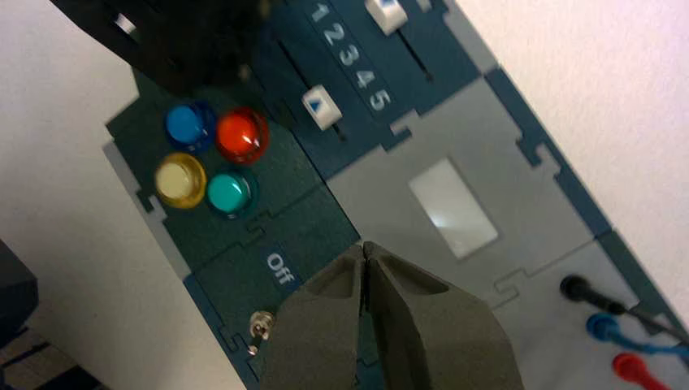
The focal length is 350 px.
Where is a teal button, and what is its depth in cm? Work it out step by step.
Pixel: (228, 187)
Endpoints: (208, 195), (249, 191)
Size in the image = √((249 − 208)² + (195 − 191)²) = 41 px
Physical size ≈ 2.4 cm
Distance = focal length × physical size ÷ size in the image = 350 × 2.4 ÷ 41 = 20.5 cm
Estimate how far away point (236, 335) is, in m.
0.209
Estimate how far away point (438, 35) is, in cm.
18.1
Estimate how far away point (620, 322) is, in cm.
16.9
